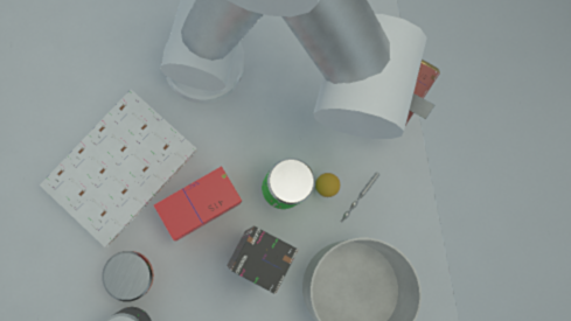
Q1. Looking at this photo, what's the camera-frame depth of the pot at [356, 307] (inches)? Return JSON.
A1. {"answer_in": 37.7}

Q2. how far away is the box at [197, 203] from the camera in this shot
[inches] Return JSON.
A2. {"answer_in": 34.6}

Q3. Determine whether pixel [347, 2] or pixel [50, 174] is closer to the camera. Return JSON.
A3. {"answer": "pixel [347, 2]"}

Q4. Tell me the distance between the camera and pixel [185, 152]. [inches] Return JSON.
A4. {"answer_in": 37.1}

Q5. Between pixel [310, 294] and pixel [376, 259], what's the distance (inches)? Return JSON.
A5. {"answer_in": 6.4}

